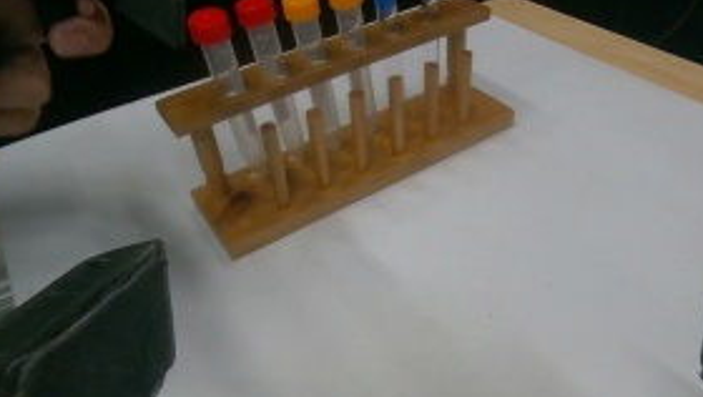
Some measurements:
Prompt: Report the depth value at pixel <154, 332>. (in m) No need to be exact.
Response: 0.08 metres

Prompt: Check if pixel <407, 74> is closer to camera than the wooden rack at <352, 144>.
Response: no

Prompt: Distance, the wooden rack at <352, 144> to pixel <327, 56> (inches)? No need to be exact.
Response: 2 inches

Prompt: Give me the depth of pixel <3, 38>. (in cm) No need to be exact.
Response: 26 centimetres

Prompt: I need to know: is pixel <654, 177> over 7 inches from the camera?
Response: yes

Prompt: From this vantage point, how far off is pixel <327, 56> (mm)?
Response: 358 millimetres

